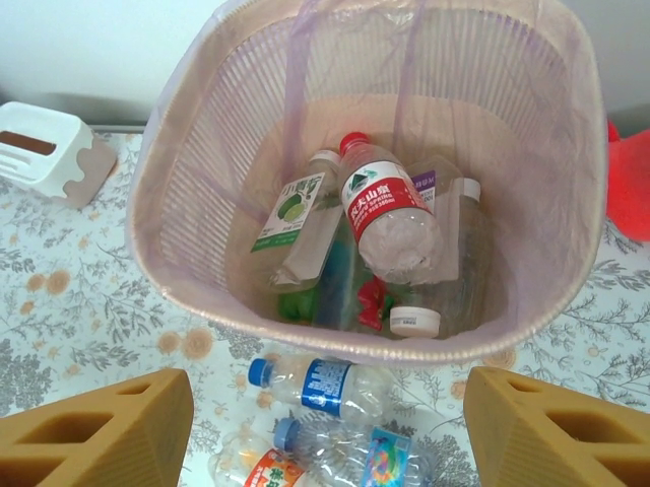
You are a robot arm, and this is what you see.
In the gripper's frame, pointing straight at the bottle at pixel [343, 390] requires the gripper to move down.
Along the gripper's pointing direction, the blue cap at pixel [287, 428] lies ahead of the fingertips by 21.8 centimetres.
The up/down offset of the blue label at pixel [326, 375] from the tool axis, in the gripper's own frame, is 23.4 centimetres down.
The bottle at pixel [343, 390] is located 32.9 centimetres from the end effector's fingertips.
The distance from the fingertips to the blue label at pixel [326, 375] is 33.5 centimetres.
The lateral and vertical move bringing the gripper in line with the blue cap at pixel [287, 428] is 4.0 centimetres left and 28.6 centimetres down.
